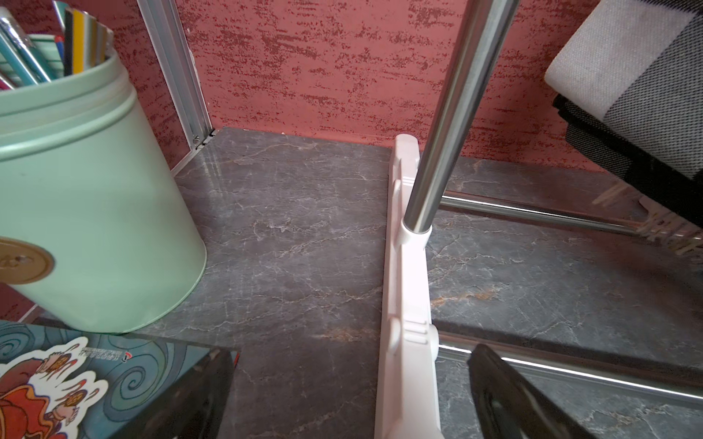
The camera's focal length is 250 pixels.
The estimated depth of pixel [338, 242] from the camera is 0.261 m.
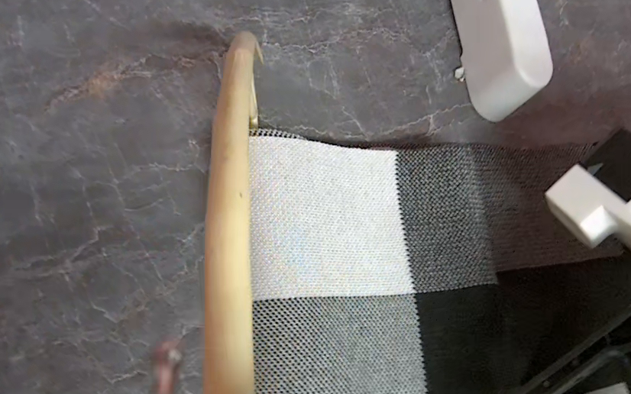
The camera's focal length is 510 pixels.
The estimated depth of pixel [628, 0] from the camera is 0.469 m.
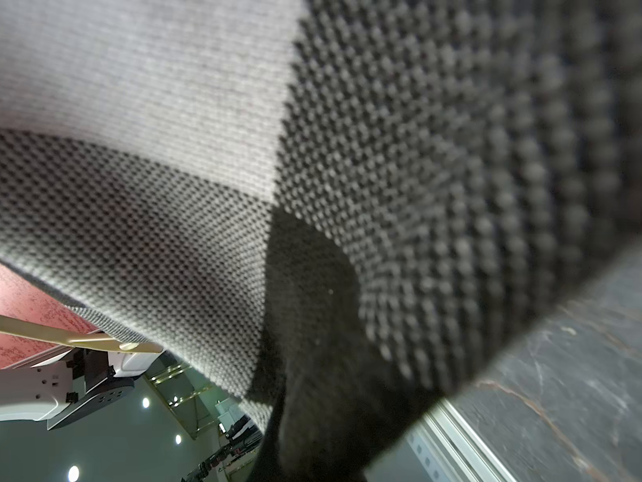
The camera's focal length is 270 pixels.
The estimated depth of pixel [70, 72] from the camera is 0.052 m.
